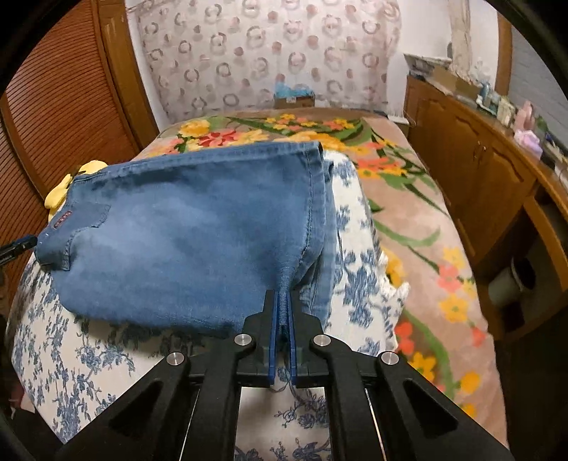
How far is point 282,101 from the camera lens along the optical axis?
1472 millimetres

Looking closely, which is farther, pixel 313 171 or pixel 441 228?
pixel 441 228

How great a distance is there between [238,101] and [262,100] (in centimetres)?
21.4

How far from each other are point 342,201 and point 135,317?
209 millimetres

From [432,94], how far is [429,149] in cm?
43.3

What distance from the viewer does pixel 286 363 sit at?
132 mm

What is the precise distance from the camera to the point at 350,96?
159.4cm

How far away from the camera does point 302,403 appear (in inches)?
4.54

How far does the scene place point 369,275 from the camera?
166 mm

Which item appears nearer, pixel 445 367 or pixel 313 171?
pixel 313 171

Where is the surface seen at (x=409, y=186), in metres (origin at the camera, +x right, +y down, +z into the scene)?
(0.409, -0.185, 0.619)

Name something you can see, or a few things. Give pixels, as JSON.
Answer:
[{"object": "folded jeans", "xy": [185, 241]}]

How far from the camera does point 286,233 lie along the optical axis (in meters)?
0.165

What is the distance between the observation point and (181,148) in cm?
89.9

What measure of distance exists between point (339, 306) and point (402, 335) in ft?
0.948

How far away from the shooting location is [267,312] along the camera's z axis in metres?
0.097

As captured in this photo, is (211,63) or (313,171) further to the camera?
(211,63)

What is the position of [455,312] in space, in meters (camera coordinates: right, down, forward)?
(0.363, 0.144, 0.351)
